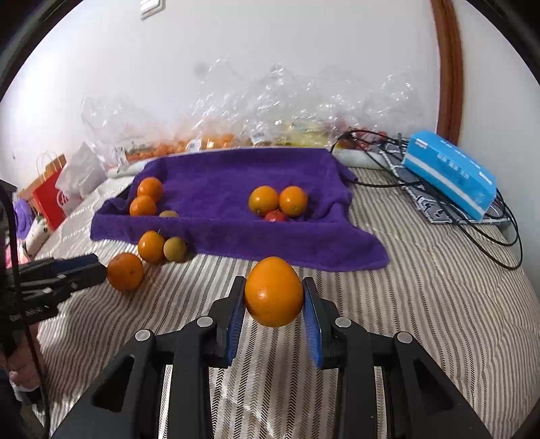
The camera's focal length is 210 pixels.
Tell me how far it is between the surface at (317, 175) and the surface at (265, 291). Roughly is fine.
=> Roughly 23 centimetres in a straight line.
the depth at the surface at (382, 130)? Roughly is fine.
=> I'd estimate 37 centimetres.
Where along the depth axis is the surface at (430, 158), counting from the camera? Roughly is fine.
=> 22 centimetres, roughly.
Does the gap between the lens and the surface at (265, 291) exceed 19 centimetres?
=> No.
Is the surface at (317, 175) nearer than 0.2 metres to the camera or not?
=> No.
